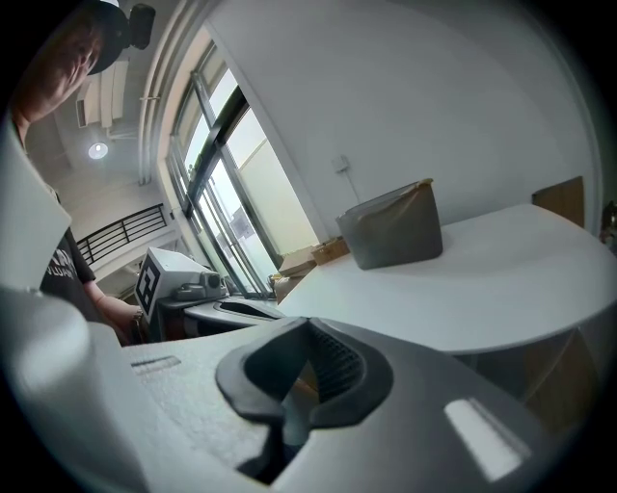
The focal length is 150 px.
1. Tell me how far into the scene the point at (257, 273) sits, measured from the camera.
243.6 cm
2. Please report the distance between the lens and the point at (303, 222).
151.9 cm
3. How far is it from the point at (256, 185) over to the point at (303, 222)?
76.6 cm
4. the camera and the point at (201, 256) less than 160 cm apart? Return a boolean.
false
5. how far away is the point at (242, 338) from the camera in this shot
6.8 cm
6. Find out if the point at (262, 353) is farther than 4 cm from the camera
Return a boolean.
true
